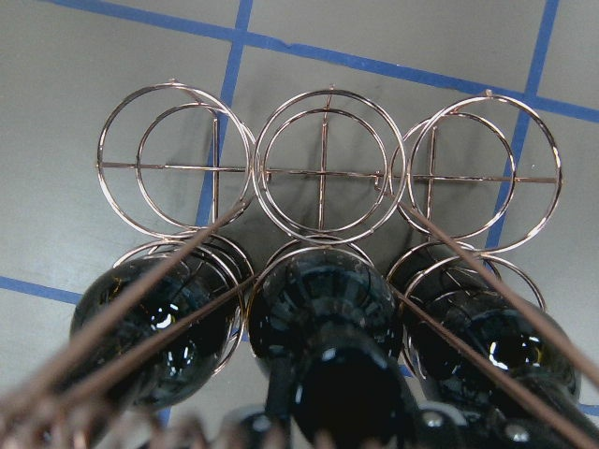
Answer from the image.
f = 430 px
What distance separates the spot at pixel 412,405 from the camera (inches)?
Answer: approx. 4.9 inches
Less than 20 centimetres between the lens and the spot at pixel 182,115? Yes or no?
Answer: no
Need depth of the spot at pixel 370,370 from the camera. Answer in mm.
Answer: approx. 133 millimetres
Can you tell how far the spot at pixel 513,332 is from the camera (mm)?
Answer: approx. 190 millimetres
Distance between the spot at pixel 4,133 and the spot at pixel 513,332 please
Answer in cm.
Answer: approx. 39.7 centimetres
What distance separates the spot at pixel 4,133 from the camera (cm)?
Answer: approx. 35.4 centimetres
